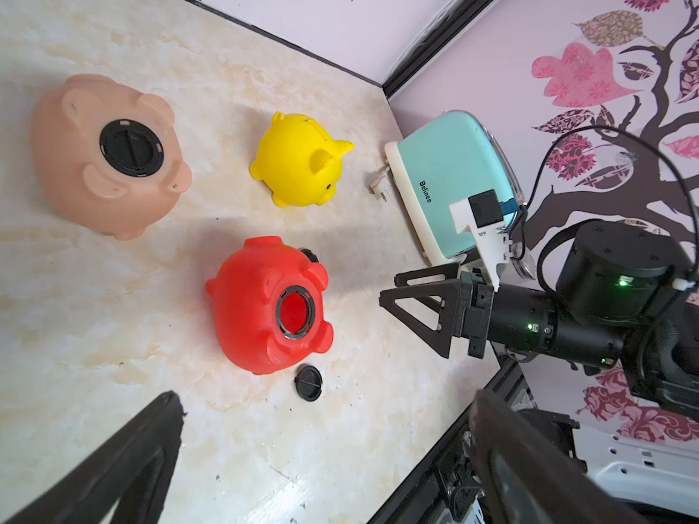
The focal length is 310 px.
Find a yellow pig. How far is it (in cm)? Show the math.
Pixel: (296, 164)
Edge pixels: (259, 146), (337, 181)
Size in pixels = sqrt((337 - 259)^2 + (181 - 146)^2) = 85 px
True size ≈ 10.8 cm
Depth = focal length * true size / size in pixels = 310 * 10.8 / 85 = 39.4 cm
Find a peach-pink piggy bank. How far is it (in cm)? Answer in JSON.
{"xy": [111, 168], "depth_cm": 22.6}
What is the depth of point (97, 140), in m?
0.224
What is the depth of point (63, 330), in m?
0.247
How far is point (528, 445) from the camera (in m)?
0.071
